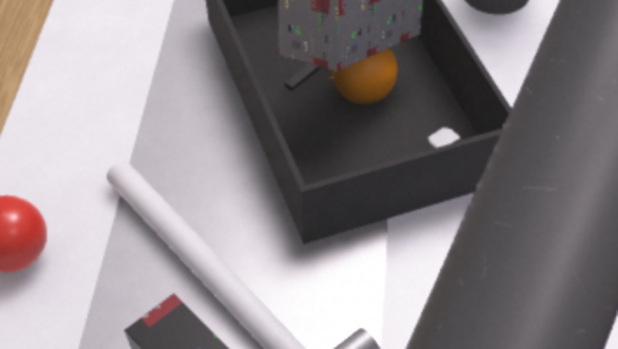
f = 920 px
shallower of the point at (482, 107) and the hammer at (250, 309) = the hammer at (250, 309)
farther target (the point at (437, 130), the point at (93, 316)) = the point at (437, 130)
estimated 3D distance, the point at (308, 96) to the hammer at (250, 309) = 0.257 meters
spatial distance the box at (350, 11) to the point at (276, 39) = 0.197 meters
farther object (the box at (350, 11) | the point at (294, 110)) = the point at (294, 110)
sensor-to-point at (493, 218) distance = 0.296 meters
